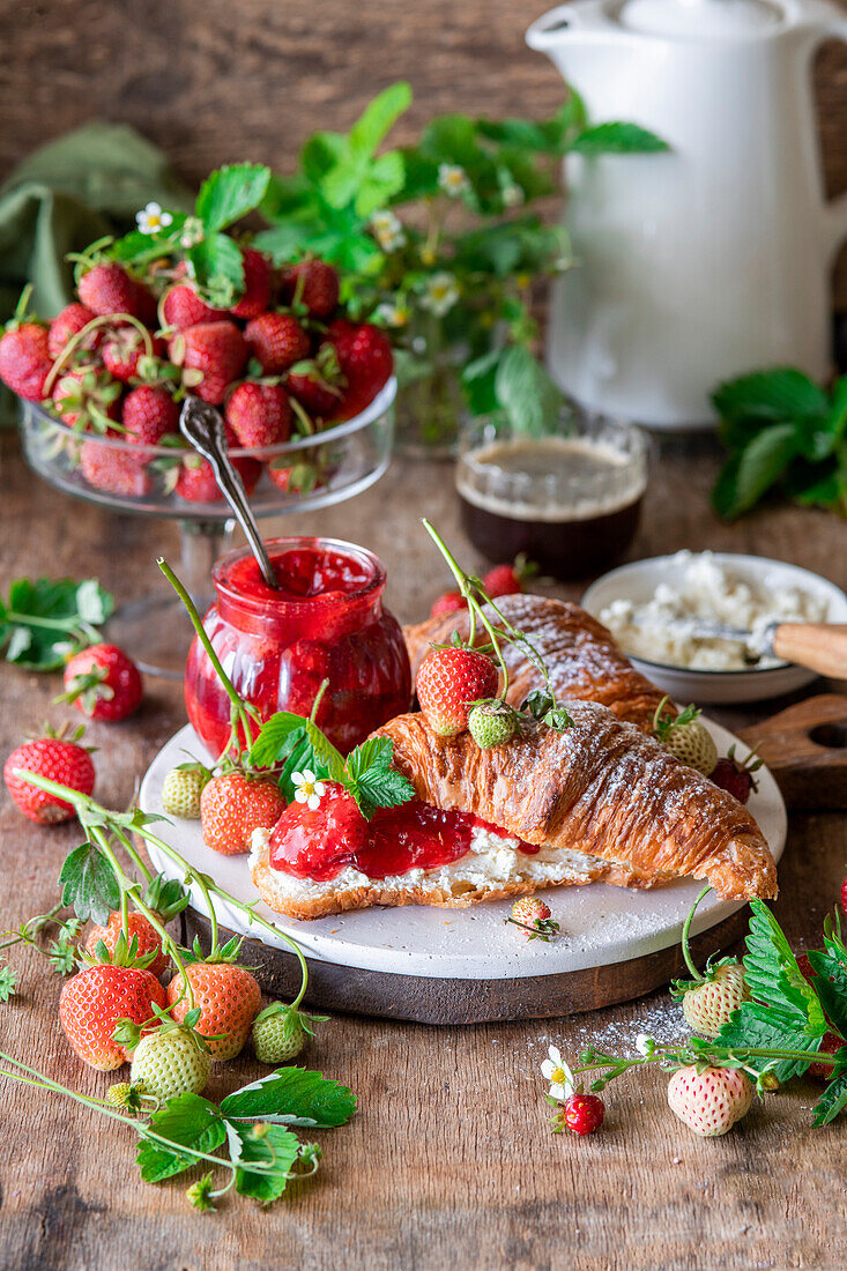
Who's farther from the camera here, the glass pedestal bowl at column 210, row 519 or the white marble serving plate at column 465, row 929?

The glass pedestal bowl is farther.

The white marble serving plate at column 465, row 929 or the strawberry with green calyx at column 497, row 636: which one's larger?

The white marble serving plate, at its longest.

I'd like the distance from the camera to the strawberry with green calyx at column 497, row 636. Roughly is fine.

Roughly 74 centimeters.

the glass jar of strawberry jam at column 302, row 643 how wide
Roughly is fine.

I'd estimate 8 centimeters.

